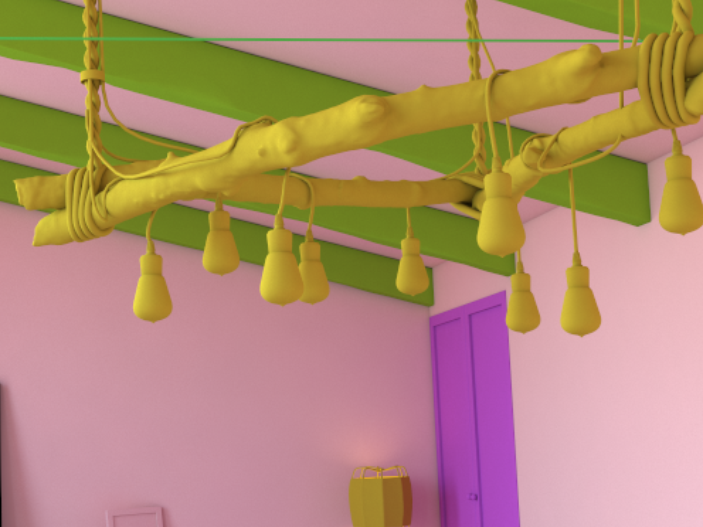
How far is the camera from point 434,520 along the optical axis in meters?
9.31

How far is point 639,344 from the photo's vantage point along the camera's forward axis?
6.10 metres

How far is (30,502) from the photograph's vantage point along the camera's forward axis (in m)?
8.68

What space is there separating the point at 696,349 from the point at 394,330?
13.4ft

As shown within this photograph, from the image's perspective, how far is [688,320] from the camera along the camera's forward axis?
5.64 metres

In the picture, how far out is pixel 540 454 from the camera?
7.37 meters

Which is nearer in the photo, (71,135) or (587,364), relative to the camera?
(587,364)

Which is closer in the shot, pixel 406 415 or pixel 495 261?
pixel 495 261

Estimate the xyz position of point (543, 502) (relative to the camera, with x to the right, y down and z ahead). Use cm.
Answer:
(113, 140, 733)

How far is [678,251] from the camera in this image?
5721 millimetres

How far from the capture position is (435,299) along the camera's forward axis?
30.8 ft

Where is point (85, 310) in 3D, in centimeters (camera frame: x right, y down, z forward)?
(-190, 34, 896)

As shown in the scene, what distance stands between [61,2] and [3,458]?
4210 mm

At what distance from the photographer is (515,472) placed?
777 cm

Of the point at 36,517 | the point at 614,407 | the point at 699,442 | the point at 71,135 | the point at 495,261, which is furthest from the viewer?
the point at 36,517

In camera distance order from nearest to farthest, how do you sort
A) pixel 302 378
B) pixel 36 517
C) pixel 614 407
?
pixel 614 407, pixel 36 517, pixel 302 378

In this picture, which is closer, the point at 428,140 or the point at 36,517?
the point at 428,140

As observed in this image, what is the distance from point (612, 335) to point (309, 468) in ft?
11.2

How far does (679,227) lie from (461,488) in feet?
20.8

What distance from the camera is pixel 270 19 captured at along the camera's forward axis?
5.20 m

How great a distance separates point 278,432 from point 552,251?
2898 mm

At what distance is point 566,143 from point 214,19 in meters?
2.60

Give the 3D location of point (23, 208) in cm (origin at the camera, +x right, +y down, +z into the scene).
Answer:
(-234, -39, 896)
